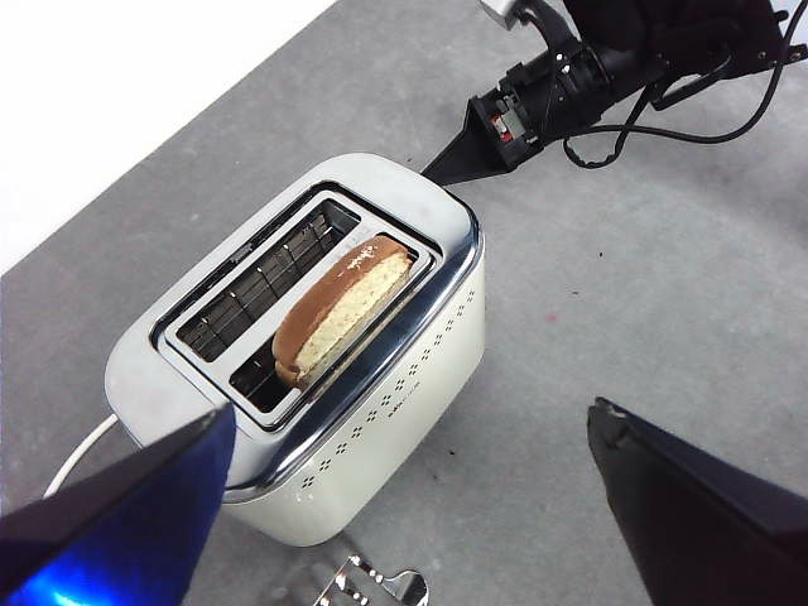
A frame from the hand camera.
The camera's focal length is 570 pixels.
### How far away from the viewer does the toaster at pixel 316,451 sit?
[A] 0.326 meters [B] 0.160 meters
A

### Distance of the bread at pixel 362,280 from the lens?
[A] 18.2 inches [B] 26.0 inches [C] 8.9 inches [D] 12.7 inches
D

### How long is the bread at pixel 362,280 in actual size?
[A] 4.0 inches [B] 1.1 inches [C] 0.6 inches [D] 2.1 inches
A

